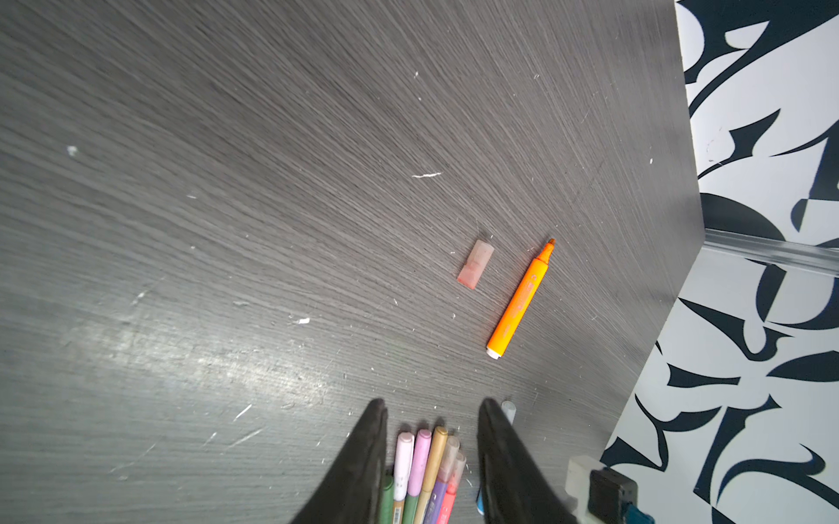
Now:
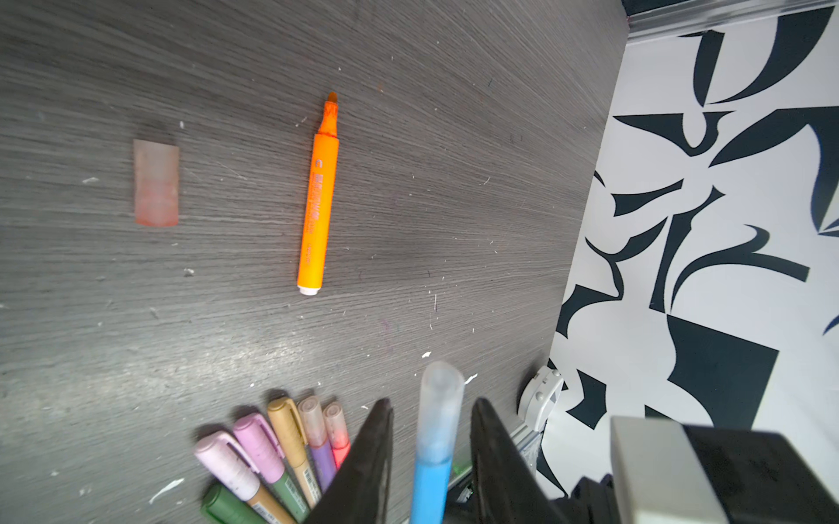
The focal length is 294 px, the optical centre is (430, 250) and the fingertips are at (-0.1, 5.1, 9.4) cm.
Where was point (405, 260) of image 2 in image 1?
[534, 357]
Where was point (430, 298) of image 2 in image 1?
[534, 394]
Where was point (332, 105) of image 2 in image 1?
[551, 246]
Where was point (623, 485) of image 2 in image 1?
out of view
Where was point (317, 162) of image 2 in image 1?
[531, 275]
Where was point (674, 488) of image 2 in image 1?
out of view
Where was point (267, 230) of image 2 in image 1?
[490, 305]
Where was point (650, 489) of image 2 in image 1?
out of view
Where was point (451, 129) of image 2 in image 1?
[589, 275]
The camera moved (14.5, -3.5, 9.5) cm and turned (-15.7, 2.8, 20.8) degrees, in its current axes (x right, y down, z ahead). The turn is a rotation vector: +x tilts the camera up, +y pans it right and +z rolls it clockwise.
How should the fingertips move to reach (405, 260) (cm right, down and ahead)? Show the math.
Match in image 1: (534, 357)
Lens distortion: small
Corrected for the turn = (534, 357) rotated by (15.7, -2.8, -20.8) degrees = (530, 235)
Parallax in x = 530 - 405 = 125 px
Pixels from centre = 530 - 430 = 100 px
Depth = (focal length · move right - pixels from centre · move ahead) / parallax = (294 · 14.5 - 100 · 9.5) / 125 = (4263 - 950) / 125 = 3313 / 125 = 26.5 cm
Right of the camera = (x - centre x) · depth / focal length = (405 - 430) · 26.5 / 294 = -2.3 cm
Down from the camera = (y - centre y) · depth / focal length = (260 - 250) · 26.5 / 294 = 0.9 cm
From the fingertips = (right, down, depth) - fingertips = (-2.3, 0.9, 26.5) - (-0.1, 5.1, 9.4) = (-2.2, -4.2, 17.1) cm
Would the fingertips close on that exact spot? no
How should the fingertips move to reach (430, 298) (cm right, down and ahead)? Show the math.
Match in image 1: (534, 394)
Lens distortion: small
Corrected for the turn = (534, 394) rotated by (15.7, -2.8, -20.8) degrees = (538, 266)
Parallax in x = 538 - 430 = 108 px
Pixels from centre = 538 - 430 = 108 px
Depth = (focal length · move right - pixels from centre · move ahead) / parallax = (294 · 14.5 - 108 · 9.5) / 108 = (4263 - 1026) / 108 = 3237 / 108 = 30.0 cm
Right of the camera ≈ 0.0 cm
Down from the camera ≈ 4.6 cm
From the fingertips = (right, down, depth) - fingertips = (0.0, 4.6, 30.0) - (-0.1, 5.1, 9.4) = (0.1, -0.5, 20.6) cm
Would the fingertips close on that exact spot? no
